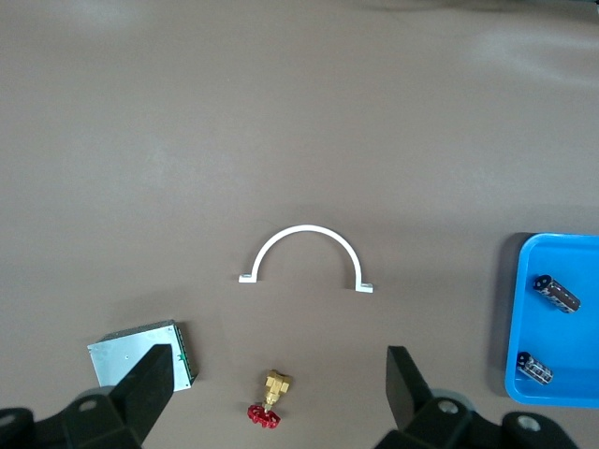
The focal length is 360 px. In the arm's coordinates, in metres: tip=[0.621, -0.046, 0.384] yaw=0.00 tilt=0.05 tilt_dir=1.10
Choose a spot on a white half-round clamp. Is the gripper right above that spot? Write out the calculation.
White half-round clamp: at (362, 287)
Where the gripper would land: (290, 257)
Gap right in the image ≈ 0.105 m
Gap up in the image ≈ -0.043 m
Image right, in the arm's axes = (cos(yaw), sin(yaw)) = (cos(0.00), sin(0.00)) = (1.000, 0.000)
Image up, in the arm's axes = (-sin(yaw), cos(yaw)) = (0.000, 1.000)
Move = gap right × image right + gap up × image up = 0.105 × (1.000, 0.000) + (-0.043) × (0.000, 1.000) = (0.105, -0.043) m
Target = tip + move = (0.621, -0.046) + (0.105, -0.043) = (0.726, -0.089) m
Distance to move = √(0.105² + (-0.043)²) = 0.113 m
Lined up (within 0.02 m)? 0.113 ≥ 0.02, so no
